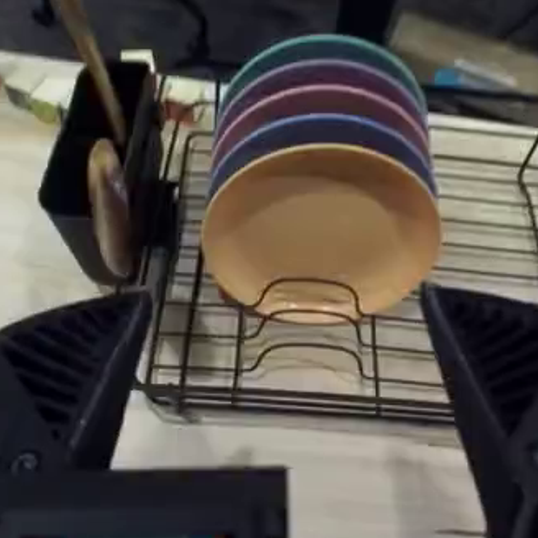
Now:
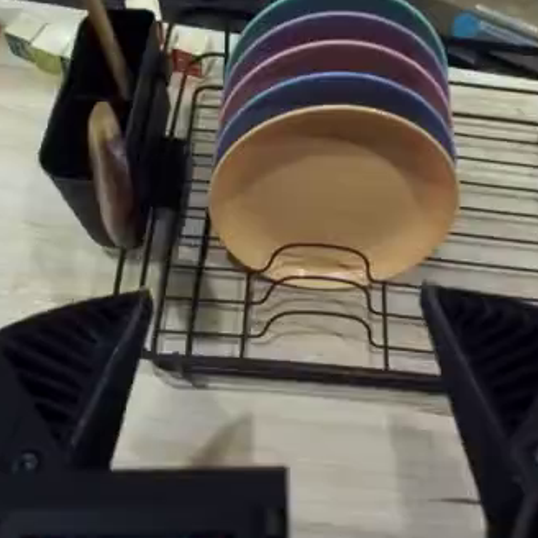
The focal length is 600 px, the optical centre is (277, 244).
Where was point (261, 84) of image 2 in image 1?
[253, 125]
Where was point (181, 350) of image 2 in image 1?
[175, 381]
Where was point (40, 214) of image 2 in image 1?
[36, 255]
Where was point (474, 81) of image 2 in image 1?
[454, 125]
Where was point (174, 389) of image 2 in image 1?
[168, 424]
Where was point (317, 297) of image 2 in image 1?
[307, 332]
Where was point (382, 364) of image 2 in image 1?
[374, 396]
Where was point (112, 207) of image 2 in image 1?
[112, 236]
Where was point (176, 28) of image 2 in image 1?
[169, 79]
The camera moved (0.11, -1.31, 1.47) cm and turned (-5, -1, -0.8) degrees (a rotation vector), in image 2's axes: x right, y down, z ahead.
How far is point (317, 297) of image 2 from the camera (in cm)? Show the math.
Same point in image 1: (307, 332)
Lens distortion: small
With the camera's turn undone = (307, 332) rotated by (5, 1, 0.8) degrees = (316, 280)
Parallax in y = 280 - 297 = -17 px
Pixels from centre = 280 - 244 = 36 px
Depth = (focal length * move down - pixels from centre * move ahead) / parallax = (600 * (-1.31) - 36 * 1.47) / (-17) = (-786 - 52.92) / (-17) = -838.92 / (-17) = 49.3 cm
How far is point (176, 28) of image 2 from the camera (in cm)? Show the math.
Same point in image 1: (169, 79)
Lens distortion: small
With the camera's turn undone = (169, 79) rotated by (5, 1, 0.8) degrees = (180, 20)
Parallax in y = 20 - 28 = -8 px, too small to triangulate
Depth by eye ~ 58.3 cm
